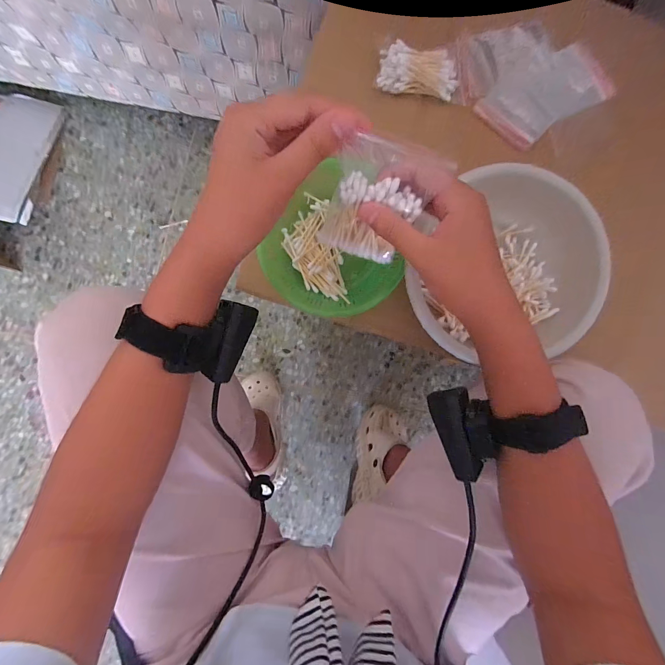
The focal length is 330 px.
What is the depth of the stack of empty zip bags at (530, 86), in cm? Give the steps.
Edge pixels: (473, 111), (581, 44)
Physical size ≈ 15.3 cm
Size in pixels = sqrt((581 - 473)^2 + (111 - 44)^2) = 127 px
Distance from the camera = focal length * physical size / size in pixels = 330 * 15.3 / 127 = 39.8 cm
